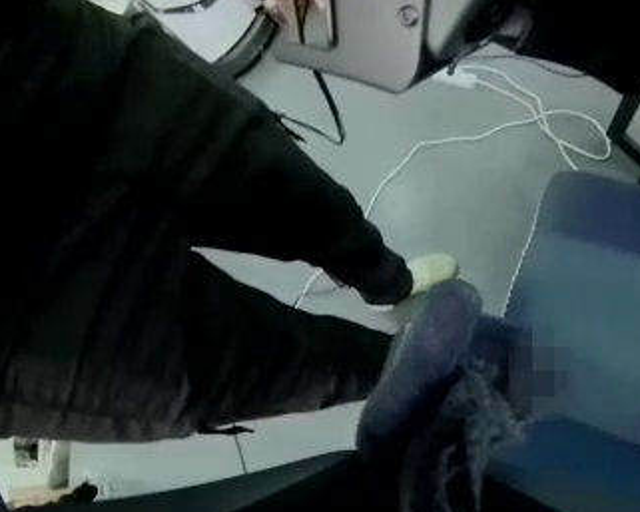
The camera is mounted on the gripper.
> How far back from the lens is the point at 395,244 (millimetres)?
Somewhere near 990 mm.
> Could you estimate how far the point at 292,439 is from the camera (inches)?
Somewhere near 37.4 in.
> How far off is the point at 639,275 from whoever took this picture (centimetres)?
Looks like 26.0 cm.
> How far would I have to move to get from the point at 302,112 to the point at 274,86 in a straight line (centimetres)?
Estimated: 49.5 cm.
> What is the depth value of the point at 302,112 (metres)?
Estimated at 1.600 m.
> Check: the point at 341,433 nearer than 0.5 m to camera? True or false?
false
